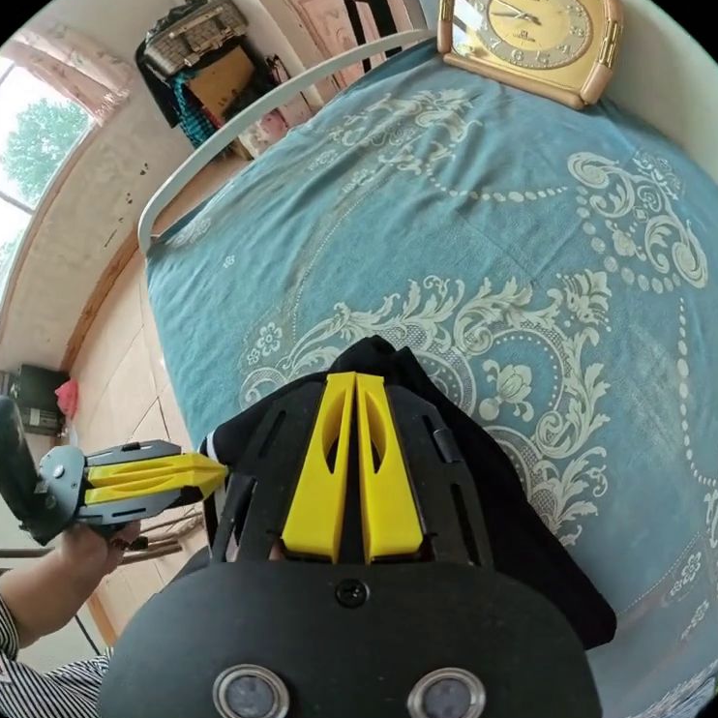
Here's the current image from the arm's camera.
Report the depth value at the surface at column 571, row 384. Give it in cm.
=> The camera is 17.8 cm from the surface at column 571, row 384.
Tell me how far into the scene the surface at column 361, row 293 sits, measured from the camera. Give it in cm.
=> Around 26.1 cm.
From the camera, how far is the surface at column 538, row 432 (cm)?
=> Close to 17.8 cm.
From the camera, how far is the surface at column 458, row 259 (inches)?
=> Roughly 9.4 in from the viewpoint.
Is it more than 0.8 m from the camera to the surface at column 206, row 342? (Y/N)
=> N
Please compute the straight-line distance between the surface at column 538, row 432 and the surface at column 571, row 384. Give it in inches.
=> Roughly 1.9 in.
